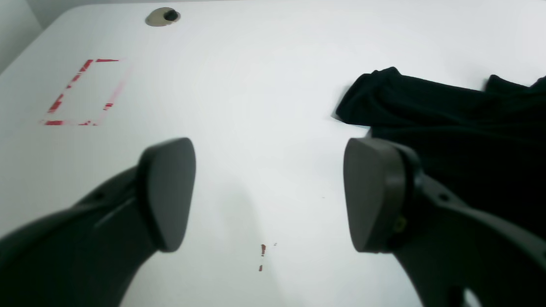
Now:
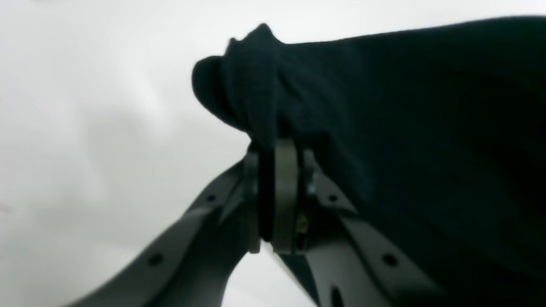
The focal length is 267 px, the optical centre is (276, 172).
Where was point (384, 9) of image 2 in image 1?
[367, 20]
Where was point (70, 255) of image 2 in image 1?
[147, 126]
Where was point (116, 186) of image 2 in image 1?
[181, 96]
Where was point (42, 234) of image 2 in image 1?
[131, 116]
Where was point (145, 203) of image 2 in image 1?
[198, 104]
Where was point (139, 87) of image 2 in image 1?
[202, 52]
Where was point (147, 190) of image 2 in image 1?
[200, 98]
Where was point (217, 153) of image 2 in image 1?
[247, 83]
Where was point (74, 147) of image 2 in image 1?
[157, 78]
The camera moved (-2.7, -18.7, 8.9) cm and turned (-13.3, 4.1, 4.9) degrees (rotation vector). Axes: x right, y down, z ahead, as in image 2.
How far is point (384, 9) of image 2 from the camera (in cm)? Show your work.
Match in image 1: (367, 20)
Lens distortion: small
Without the rotation = (367, 20) rotated by (13.3, -4.1, -4.9) degrees = (343, -80)
Parallax in y = -80 - 9 = -89 px
Pixels from centre = -80 - 172 = -252 px
Depth = (focal length * move down - pixels from centre * move ahead) / parallax = (267 * (-18.7) - (-252) * 8.9) / (-89) = (-4992.9 - (-2242.8)) / (-89) = -2750.1 / (-89) = 30.9 cm
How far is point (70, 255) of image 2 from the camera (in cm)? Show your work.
Match in image 1: (147, 126)
Lens distortion: small
Without the rotation = (147, 126) rotated by (13.3, -4.1, -4.9) degrees = (106, 69)
Parallax in y = 69 - 255 = -186 px
Pixels from centre = 69 - 172 = -103 px
Depth = (focal length * move down - pixels from centre * move ahead) / parallax = (267 * (-18.7) - (-103) * 8.9) / (-186) = (-4992.9 - (-916.7)) / (-186) = -4076.2 / (-186) = 21.9 cm
